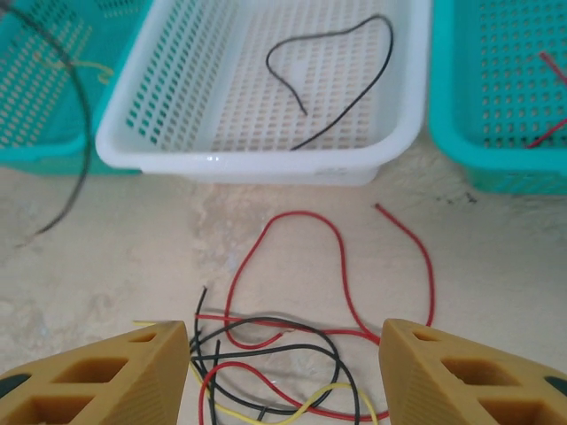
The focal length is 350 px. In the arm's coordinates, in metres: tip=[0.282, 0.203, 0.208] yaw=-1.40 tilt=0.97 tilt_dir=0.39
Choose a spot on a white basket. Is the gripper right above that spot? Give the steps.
White basket: pixel (198, 110)
Going straight down, the gripper lands at: (364, 368)
Offset right in the image ≈ -0.153 m
Offset up in the image ≈ 0.264 m
Image right, in the arm's axes = (cos(yaw), sin(yaw)) = (cos(-1.40), sin(-1.40)) = (0.170, -0.985)
Image up, in the arm's axes = (-sin(yaw), cos(yaw)) = (0.985, 0.170)
Move = offset right * image right + offset up * image up = -0.153 * (0.170, -0.985) + 0.264 * (0.985, 0.170) = (0.234, 0.196) m
Target = tip + move = (0.282, 0.203) + (0.234, 0.196) = (0.516, 0.399) m
Distance to move = sqrt(0.234^2 + 0.196^2) = 0.305 m
Lined up (within 0.02 m)? 0.305 >= 0.02, so no
